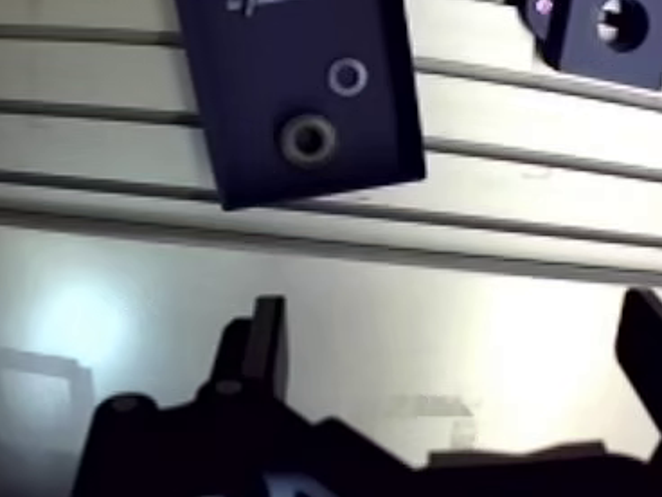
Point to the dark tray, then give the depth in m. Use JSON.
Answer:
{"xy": [285, 45], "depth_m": 0.397}

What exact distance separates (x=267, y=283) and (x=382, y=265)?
3.06 inches

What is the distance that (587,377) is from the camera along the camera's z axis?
510 mm

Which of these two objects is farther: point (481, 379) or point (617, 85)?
point (481, 379)

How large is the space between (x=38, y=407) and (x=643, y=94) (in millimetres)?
505

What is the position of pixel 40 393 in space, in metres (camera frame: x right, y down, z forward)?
(-0.226, 0.114, 0.497)

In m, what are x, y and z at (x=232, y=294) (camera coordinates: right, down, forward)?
(-0.066, 0.031, 0.464)

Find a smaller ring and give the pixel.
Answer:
(346, 72)

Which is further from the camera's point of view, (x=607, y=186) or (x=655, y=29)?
(x=607, y=186)

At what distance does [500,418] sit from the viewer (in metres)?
0.52

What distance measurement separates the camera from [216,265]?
17.85 inches

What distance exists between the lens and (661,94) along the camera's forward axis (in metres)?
0.42

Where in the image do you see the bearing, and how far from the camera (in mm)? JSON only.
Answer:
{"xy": [310, 139], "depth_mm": 421}

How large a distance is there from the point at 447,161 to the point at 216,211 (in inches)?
6.03

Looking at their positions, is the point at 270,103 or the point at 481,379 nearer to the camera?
the point at 270,103

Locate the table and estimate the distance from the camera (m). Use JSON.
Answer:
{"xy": [26, 81], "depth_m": 0.405}

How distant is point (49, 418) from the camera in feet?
1.67

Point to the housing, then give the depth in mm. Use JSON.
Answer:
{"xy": [614, 26], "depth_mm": 400}

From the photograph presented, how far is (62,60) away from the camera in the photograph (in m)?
0.40

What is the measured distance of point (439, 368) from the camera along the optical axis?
1.637 feet

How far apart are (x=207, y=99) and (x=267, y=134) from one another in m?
0.04

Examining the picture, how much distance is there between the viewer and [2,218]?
43.9cm
